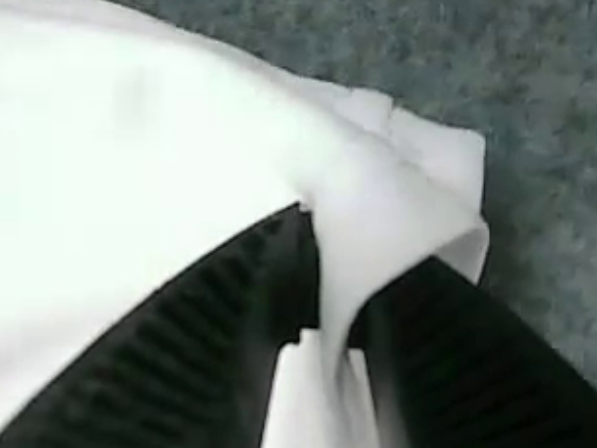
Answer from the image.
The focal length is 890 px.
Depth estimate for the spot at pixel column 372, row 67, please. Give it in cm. Judging by eye, the spot at pixel column 372, row 67 is 18.1 centimeters from the camera.
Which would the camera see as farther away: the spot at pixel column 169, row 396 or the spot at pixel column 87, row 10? Out of the spot at pixel column 169, row 396 and the spot at pixel column 87, row 10, the one further from the camera is the spot at pixel column 87, row 10.
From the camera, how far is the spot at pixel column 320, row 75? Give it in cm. Seen from the camera, the spot at pixel column 320, row 75 lies at a depth of 18.2 centimeters.
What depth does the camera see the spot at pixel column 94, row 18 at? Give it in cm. Measured from the camera, the spot at pixel column 94, row 18 is 16.3 centimeters away.
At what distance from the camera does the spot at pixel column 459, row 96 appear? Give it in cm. From the viewpoint of this photo, the spot at pixel column 459, row 96 is 18.2 centimeters away.
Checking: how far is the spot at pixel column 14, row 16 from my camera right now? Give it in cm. The distance from the camera to the spot at pixel column 14, row 16 comes out to 16.1 centimeters.
